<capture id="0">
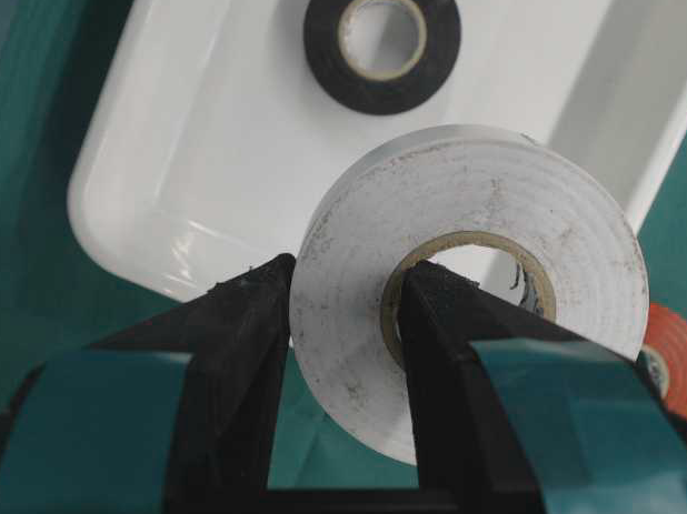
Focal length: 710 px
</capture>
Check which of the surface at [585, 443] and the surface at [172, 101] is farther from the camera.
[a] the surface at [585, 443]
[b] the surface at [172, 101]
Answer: b
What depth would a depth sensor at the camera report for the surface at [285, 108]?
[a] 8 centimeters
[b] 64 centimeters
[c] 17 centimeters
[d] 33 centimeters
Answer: d
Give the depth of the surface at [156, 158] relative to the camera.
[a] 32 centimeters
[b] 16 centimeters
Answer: a
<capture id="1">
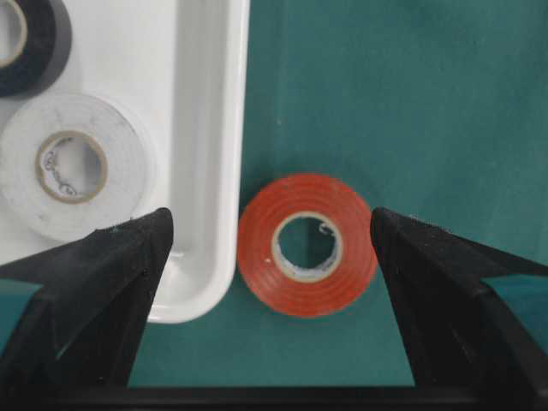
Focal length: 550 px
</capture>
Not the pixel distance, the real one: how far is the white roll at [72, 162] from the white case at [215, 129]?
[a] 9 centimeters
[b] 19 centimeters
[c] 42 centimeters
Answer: a
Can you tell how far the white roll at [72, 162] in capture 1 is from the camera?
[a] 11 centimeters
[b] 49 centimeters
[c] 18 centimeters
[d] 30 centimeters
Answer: d
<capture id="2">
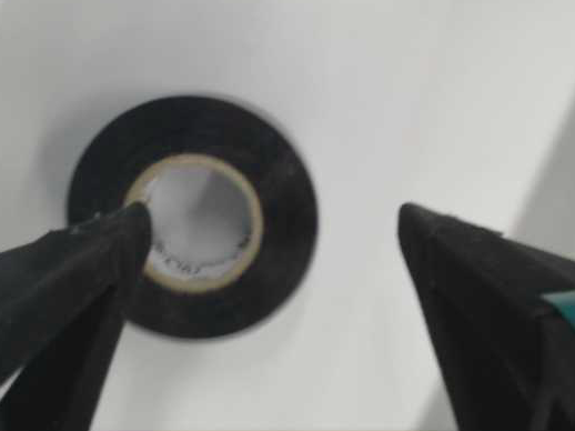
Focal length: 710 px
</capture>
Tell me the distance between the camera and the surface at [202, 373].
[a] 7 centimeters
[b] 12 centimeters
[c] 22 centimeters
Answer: c
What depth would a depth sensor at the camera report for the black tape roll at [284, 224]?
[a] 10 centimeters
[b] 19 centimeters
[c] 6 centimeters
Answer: b
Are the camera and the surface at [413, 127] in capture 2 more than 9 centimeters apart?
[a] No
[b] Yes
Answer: b
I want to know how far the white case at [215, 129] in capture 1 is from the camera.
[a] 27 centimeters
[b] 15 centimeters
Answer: a
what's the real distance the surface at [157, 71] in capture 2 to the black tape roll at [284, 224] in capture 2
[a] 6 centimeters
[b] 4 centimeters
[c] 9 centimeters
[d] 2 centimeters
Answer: a
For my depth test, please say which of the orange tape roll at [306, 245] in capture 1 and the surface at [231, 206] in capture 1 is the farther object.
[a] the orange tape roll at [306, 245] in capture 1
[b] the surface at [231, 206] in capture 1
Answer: a
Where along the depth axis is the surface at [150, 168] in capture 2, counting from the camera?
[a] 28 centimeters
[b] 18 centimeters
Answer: b
